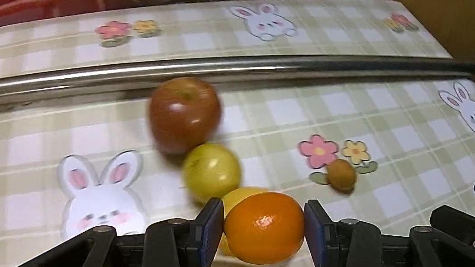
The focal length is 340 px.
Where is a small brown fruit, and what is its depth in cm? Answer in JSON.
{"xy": [341, 175], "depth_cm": 29.2}
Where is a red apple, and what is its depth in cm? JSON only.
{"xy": [183, 116], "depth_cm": 25.6}
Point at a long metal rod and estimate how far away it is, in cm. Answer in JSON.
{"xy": [83, 81], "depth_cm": 29.2}
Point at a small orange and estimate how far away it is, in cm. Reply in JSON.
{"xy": [263, 228], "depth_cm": 13.4}
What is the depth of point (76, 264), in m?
0.079
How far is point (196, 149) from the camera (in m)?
0.261
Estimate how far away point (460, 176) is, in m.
0.345
